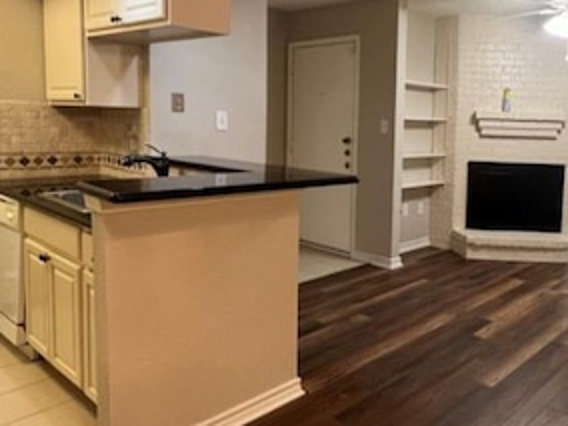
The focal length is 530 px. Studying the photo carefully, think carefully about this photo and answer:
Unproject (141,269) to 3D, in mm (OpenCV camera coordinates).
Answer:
(-484, 192, 2169)

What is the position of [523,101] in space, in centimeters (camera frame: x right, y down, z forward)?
(241, -112, 486)

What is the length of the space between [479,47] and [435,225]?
6.19ft

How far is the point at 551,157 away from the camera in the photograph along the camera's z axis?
15.9 ft

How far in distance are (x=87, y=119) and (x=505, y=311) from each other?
3.11 metres

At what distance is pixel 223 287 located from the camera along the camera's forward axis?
240cm

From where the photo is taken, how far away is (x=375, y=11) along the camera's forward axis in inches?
179

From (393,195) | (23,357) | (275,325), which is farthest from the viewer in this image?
(393,195)

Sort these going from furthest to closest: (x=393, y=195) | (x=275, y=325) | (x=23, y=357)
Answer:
(x=393, y=195) → (x=23, y=357) → (x=275, y=325)

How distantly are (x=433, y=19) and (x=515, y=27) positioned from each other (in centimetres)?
83

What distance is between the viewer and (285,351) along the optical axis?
267 cm

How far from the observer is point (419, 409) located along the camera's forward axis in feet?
8.21

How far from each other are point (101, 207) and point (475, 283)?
3.18 m

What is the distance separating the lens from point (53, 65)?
11.4 feet

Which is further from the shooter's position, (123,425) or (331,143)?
(331,143)

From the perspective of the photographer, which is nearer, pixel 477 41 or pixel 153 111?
pixel 153 111

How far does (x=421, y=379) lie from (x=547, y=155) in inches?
125

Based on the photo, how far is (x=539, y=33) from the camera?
15.5 ft

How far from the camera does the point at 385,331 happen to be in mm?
3399

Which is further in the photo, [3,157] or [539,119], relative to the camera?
[539,119]

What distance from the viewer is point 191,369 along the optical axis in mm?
2367

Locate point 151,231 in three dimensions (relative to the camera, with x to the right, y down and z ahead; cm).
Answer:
(-45, 5, 216)

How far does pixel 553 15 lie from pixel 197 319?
3.61 m
